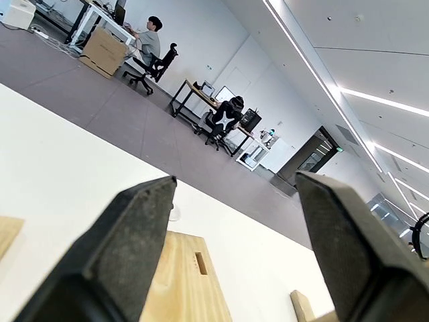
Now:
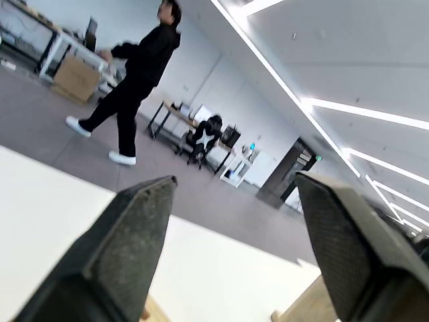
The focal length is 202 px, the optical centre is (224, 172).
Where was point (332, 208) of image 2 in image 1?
on the gripper
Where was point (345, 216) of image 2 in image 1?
on the gripper
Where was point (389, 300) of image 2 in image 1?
on the gripper
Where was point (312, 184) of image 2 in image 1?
on the gripper
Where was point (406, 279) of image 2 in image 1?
on the gripper
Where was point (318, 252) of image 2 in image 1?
on the gripper
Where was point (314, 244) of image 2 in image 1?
on the gripper
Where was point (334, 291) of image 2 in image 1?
on the gripper
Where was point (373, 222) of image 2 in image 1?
on the gripper
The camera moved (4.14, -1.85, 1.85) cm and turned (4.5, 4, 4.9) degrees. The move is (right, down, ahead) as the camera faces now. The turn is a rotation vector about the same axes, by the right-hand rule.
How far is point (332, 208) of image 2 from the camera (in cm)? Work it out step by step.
Match in image 1: it moves with the camera, so can't triangulate
Depth ≈ 6.4 cm
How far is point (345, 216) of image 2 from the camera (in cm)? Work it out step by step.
Match in image 1: it moves with the camera, so can't triangulate
Depth ≈ 5.9 cm
